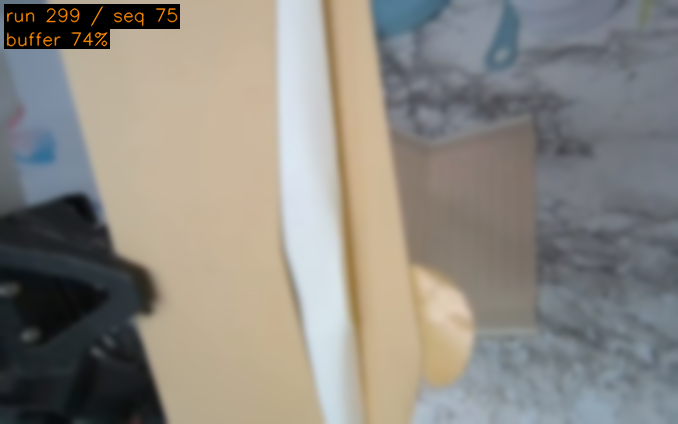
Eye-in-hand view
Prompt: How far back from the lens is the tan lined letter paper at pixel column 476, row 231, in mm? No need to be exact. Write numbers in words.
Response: three hundred fifty-five millimetres

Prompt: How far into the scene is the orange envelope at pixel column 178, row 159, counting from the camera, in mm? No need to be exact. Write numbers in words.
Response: one hundred forty-eight millimetres

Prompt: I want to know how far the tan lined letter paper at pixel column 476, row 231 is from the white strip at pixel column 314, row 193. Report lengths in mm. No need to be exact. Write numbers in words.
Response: two hundred sixty-five millimetres

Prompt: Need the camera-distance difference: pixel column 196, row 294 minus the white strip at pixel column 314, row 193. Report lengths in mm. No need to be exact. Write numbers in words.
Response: forty-two millimetres

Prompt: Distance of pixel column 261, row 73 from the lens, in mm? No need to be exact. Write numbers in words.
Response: one hundred twenty-five millimetres

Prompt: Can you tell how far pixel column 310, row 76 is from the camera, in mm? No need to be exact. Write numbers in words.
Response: one hundred fifteen millimetres

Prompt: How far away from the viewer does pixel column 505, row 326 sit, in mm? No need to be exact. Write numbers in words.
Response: three hundred eight millimetres

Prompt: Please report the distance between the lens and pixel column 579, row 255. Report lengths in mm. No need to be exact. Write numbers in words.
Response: three hundred two millimetres

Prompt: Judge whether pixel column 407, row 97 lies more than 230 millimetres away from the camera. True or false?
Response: true

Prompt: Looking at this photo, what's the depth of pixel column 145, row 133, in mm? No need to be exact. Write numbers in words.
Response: one hundred fifty millimetres

